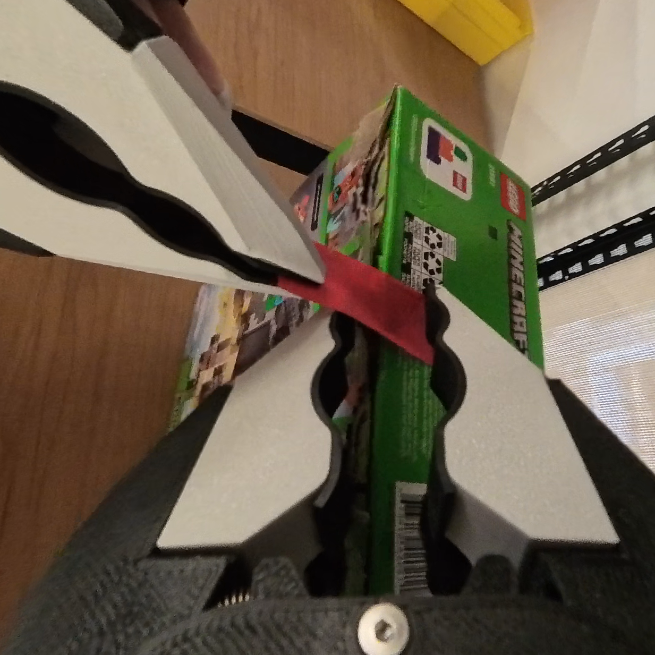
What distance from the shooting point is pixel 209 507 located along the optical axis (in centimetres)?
7.2

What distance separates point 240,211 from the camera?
10.5cm

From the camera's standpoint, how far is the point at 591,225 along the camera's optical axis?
0.543 meters

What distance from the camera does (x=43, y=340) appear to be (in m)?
0.321

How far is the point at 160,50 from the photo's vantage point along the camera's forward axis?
0.089m

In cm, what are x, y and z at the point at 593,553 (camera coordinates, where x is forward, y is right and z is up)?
(5.6, 3.9, -3.3)

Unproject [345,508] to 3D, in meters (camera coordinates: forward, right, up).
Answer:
(0.121, 0.006, -0.052)

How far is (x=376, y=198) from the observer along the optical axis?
15.8 centimetres

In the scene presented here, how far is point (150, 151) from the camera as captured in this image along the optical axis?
0.317 ft

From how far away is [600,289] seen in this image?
1.694 feet

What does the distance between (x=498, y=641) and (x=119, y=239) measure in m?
0.110

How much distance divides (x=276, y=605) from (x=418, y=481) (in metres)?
0.079

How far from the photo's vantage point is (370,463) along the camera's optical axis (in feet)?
0.393

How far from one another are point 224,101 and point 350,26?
0.586 metres

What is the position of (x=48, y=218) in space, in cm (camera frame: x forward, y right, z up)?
(11.0, -6.2, 2.5)
